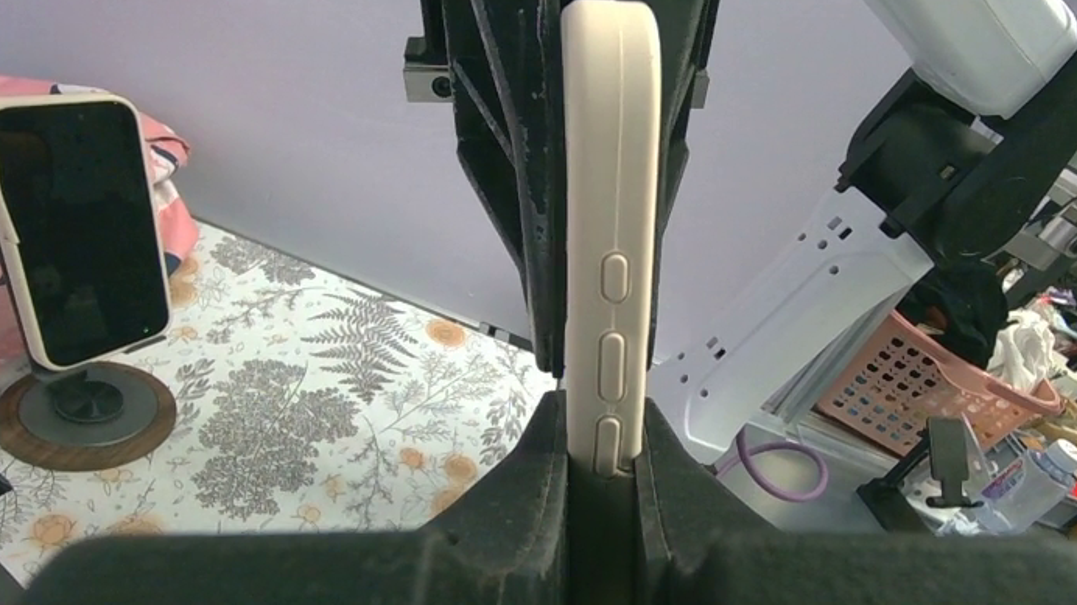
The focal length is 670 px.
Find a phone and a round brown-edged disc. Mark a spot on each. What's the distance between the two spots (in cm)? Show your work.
Phone: pixel (58, 143), depth ≈ 34.3 cm
Round brown-edged disc: pixel (58, 456), depth ≈ 40.1 cm
Offset in the image plane ≈ 18.1 cm
Depth offset = 40.1 - 34.3 = 5.8 cm
Straight-line distance = sqrt(offset in the image plane^2 + depth offset^2) = sqrt(18.1^2 + 5.8^2) = 19.0 cm
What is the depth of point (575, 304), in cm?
9.7
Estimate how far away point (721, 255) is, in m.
0.753
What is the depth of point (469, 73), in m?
0.155
